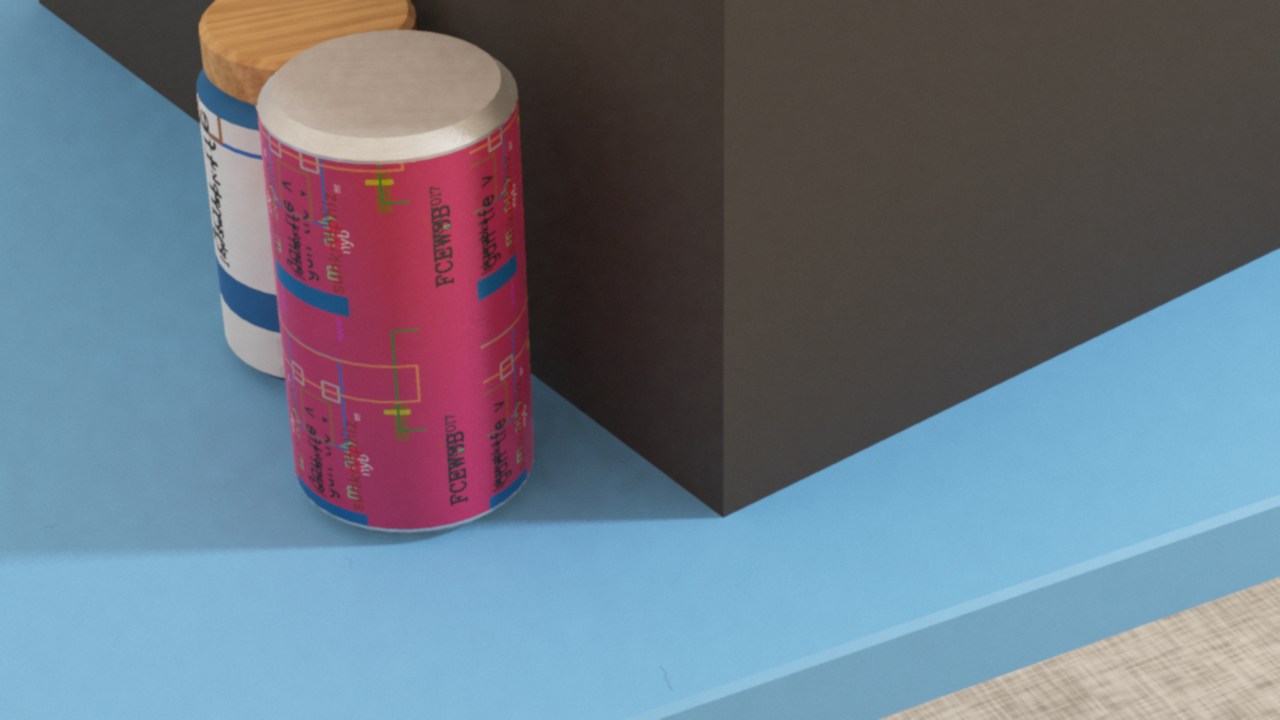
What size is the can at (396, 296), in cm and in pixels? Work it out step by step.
Real size ≈ 13.4 cm
Edge pixels: (384, 30), (407, 534)
Size in the image = sqrt((407 - 384)^2 + (534 - 30)^2) = 505 px
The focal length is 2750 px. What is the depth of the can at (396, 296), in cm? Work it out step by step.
Depth = focal length * real size / size in the image = 2750 * 13.4 / 505 = 73.0 cm
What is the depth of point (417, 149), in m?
0.673
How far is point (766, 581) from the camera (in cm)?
72.2
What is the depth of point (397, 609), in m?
0.715
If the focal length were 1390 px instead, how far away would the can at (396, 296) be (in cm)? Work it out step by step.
Depth = focal length * real size / size in the image = 1390 * 13.4 / 505 = 36.9 cm
